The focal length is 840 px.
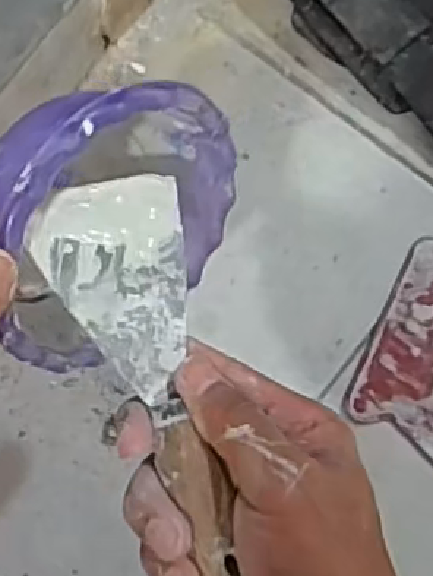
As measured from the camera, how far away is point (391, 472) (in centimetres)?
57.2

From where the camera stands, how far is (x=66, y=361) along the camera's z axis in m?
0.364

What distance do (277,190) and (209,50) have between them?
0.115 metres

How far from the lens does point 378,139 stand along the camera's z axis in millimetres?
627

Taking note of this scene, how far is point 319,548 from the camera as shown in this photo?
271 millimetres

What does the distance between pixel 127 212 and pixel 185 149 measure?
6.3 cm

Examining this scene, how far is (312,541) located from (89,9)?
40.7cm

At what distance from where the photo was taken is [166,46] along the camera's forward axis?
634 millimetres

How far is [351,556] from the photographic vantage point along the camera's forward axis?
0.275 metres

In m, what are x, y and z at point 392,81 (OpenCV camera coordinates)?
(0.121, -0.140, 0.615)

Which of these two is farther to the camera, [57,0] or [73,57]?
[73,57]

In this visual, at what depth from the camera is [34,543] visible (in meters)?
0.552

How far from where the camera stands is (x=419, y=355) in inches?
23.13

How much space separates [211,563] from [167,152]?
0.192m

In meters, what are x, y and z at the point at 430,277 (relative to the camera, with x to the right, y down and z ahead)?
(0.148, -0.006, 0.602)

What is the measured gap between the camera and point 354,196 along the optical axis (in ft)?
2.016

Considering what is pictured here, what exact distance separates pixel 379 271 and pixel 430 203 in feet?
0.199

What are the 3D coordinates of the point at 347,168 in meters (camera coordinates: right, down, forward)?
(0.091, -0.082, 0.618)

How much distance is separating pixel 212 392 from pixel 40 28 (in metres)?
0.307
